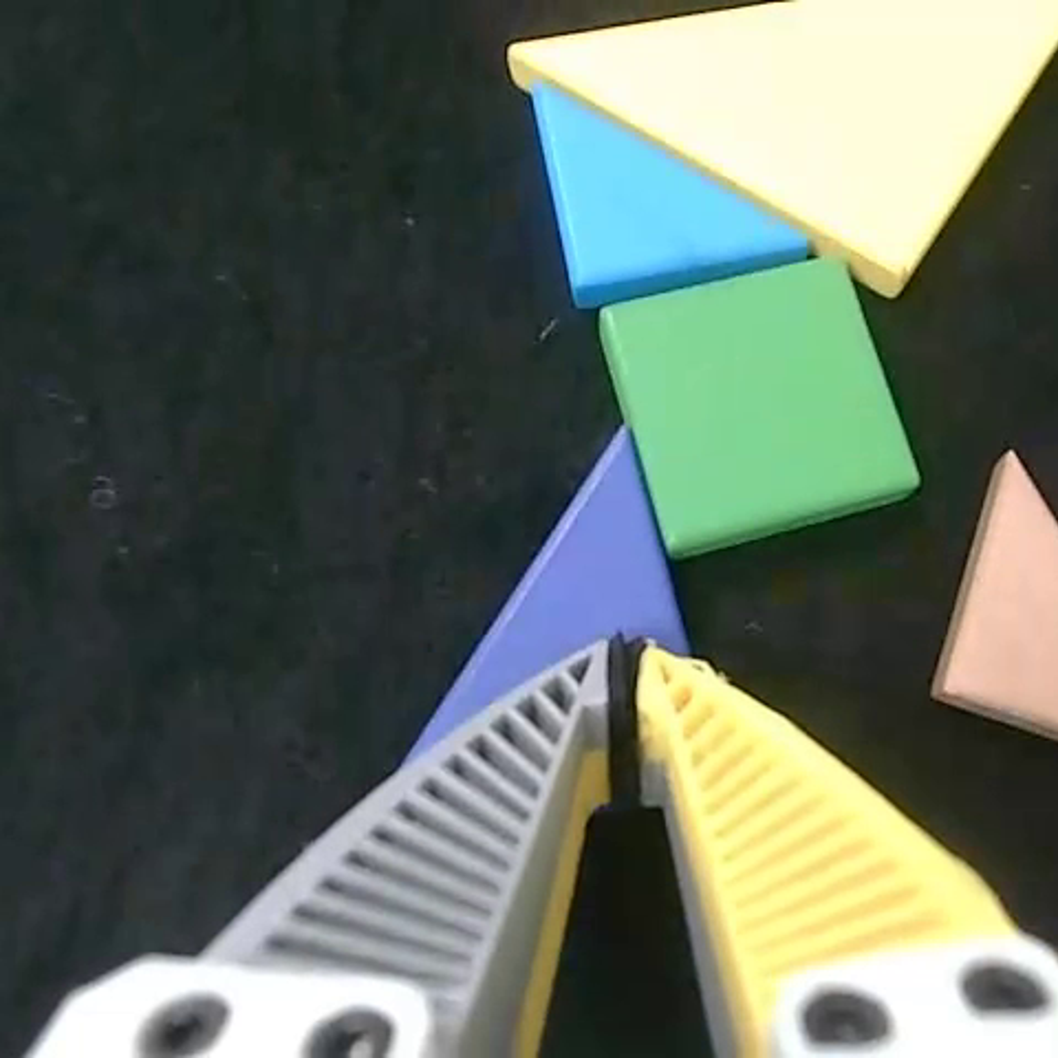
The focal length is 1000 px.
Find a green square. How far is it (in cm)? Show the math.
Location: (748, 380)
Edge pixels: (725, 281), (793, 528)
Span in the image = √((793 − 725)² + (528 − 281)²) = 256 px
Physical span ≈ 3.6 cm
Depth = focal length × physical span ÷ span in the image = 1000 × 3.6 ÷ 256 = 14.1 cm
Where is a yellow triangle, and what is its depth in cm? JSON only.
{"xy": [856, 115], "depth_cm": 14.8}
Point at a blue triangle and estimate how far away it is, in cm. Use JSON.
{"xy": [596, 583], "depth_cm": 12.6}
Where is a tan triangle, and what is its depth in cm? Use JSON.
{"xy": [1041, 660], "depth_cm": 12.7}
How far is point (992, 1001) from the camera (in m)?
0.076
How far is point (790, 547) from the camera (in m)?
0.138
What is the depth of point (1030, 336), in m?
0.149
